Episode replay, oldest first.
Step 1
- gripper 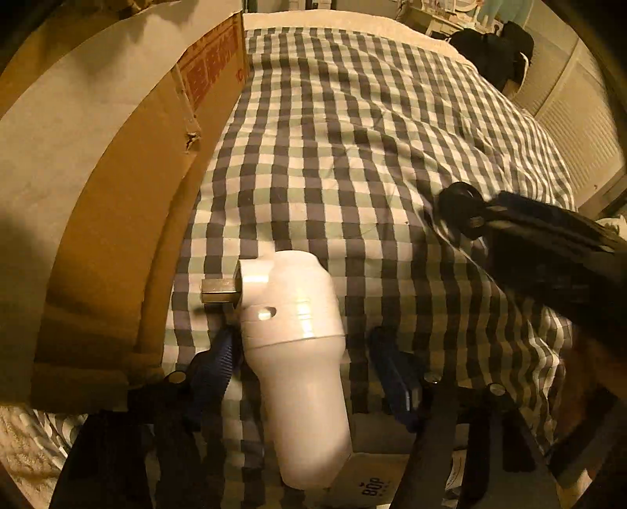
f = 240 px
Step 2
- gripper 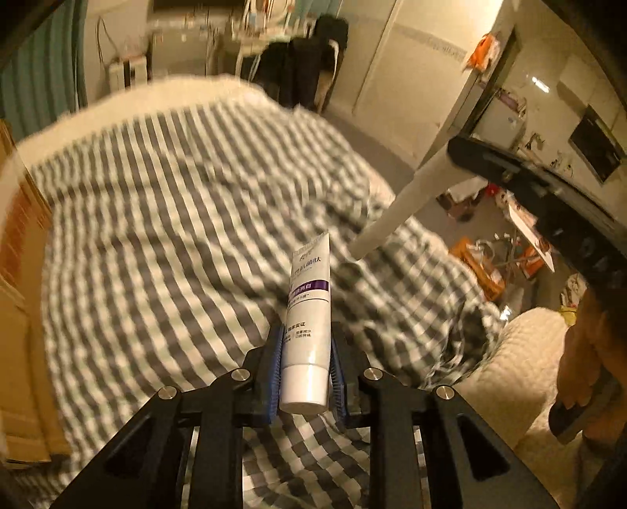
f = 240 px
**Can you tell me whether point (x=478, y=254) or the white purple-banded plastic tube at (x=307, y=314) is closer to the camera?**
The white purple-banded plastic tube at (x=307, y=314).

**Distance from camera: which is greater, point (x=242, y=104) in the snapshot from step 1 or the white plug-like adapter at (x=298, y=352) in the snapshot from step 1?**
Point (x=242, y=104) in the snapshot from step 1.

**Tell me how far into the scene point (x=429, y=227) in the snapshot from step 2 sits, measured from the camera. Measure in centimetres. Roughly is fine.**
139 centimeters.

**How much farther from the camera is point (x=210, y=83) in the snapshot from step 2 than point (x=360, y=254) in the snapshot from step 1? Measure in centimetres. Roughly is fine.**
26 centimeters.

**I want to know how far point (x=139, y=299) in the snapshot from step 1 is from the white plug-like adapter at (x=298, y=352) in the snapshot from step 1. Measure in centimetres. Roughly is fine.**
6 centimeters.

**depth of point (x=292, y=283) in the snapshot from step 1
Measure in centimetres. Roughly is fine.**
9 centimeters.

